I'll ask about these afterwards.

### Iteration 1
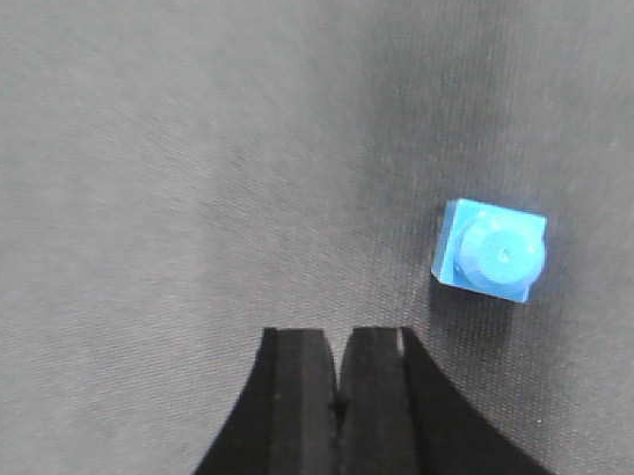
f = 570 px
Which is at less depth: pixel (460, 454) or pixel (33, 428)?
pixel (460, 454)
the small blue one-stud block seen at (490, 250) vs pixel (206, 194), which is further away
pixel (206, 194)

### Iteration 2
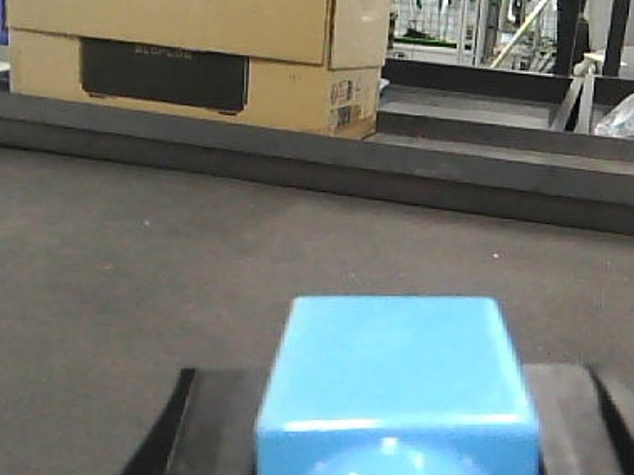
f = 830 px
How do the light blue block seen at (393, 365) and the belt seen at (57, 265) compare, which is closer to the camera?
the light blue block
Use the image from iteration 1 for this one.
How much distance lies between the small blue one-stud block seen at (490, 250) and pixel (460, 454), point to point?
13.0 centimetres
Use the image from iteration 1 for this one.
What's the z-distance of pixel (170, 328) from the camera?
24.3 centimetres
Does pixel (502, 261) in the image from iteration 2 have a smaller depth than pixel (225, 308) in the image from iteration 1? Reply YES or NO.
NO
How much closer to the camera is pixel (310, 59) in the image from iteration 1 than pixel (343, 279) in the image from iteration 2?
59.6 centimetres
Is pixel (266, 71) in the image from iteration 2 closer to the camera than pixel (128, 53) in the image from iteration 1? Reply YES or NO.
NO
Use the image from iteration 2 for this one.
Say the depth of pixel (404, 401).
9.1 centimetres
